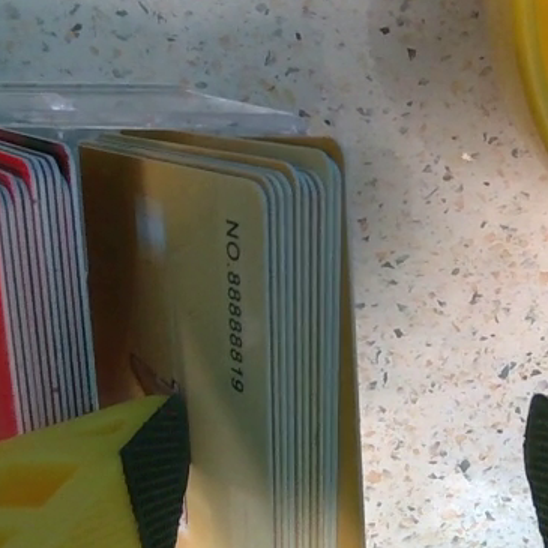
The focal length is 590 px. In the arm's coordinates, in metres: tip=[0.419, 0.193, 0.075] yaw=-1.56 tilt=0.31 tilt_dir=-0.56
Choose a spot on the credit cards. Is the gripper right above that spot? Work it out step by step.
Credit cards: at (227, 335)
Where the gripper would land: (357, 424)
Gap right in the image: about -0.019 m
Gap up in the image: about 0.018 m
Image right, in the arm's axes = (cos(yaw), sin(yaw)) = (cos(-1.56), sin(-1.56)) = (0.011, -1.000)
Image up, in the arm's axes = (-sin(yaw), cos(yaw)) = (1.000, 0.011)
Move = gap right * image right + gap up * image up = -0.019 * (0.011, -1.000) + 0.018 * (1.000, 0.011) = (0.018, 0.019) m
New position = tip + move = (0.419, 0.193) + (0.018, 0.019) = (0.437, 0.212) m
Length of the move = sqrt(0.018^2 + 0.019^2) = 0.026 m
Lined up (within 0.02 m)? 0.026 >= 0.02, so no
